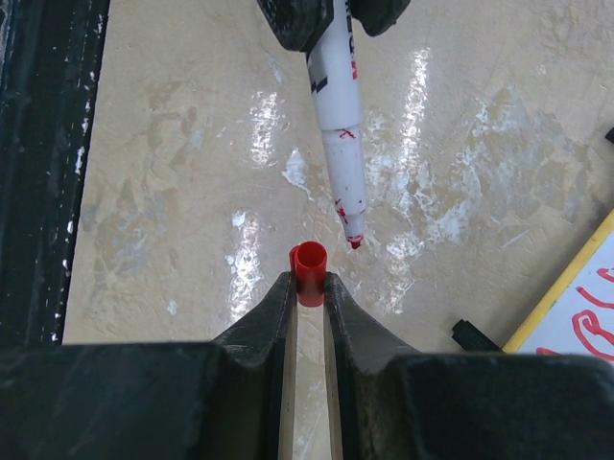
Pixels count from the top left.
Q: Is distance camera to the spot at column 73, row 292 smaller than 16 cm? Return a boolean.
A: false
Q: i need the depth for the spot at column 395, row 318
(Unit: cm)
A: Its depth is about 22.9 cm.
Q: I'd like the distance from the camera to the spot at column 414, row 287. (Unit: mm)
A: Looks like 229 mm.
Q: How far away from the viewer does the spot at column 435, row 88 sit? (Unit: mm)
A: 235 mm.
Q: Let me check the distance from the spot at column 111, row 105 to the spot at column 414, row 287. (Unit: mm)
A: I'd say 230 mm.
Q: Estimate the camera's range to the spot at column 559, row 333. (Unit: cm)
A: Looks like 18.9 cm.
